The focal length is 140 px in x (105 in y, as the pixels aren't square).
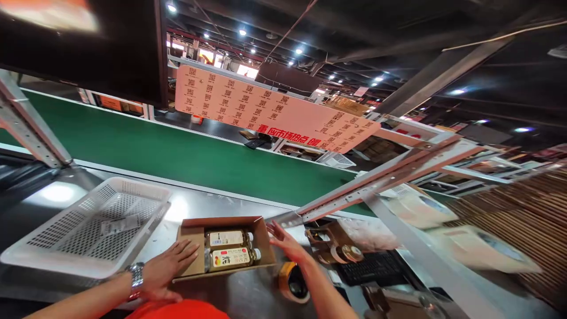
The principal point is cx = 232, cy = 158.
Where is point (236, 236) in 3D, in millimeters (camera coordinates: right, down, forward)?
(15, 395, 531)

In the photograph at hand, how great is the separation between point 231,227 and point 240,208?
332mm

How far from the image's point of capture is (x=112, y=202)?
716 millimetres

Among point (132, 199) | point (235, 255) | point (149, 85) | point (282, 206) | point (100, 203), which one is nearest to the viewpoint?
point (149, 85)

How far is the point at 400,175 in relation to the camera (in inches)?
21.58

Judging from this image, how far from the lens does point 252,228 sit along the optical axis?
0.602 m

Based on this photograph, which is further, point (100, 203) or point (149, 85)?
point (100, 203)

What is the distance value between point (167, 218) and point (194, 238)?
324 mm

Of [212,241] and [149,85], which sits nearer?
[149,85]

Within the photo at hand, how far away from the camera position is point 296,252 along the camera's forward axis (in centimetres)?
44.3

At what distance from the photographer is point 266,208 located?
92.5 centimetres

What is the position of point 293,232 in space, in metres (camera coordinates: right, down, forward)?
(0.372, 0.590, 0.840)

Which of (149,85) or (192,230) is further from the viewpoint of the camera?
(192,230)

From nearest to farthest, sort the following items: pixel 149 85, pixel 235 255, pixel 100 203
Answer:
pixel 149 85 < pixel 235 255 < pixel 100 203

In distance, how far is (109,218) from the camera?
650mm

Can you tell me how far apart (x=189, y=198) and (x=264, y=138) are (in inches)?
58.98

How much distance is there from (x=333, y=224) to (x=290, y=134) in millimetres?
966

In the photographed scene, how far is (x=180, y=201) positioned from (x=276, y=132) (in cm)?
69.2

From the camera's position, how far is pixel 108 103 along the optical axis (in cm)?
156.3

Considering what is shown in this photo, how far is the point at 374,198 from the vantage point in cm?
59.1

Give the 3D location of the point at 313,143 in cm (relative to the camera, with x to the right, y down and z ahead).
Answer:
(27.7, -6.7, 47.9)

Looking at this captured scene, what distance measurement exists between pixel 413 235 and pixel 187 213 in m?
0.883

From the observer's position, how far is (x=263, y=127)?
1.485ft
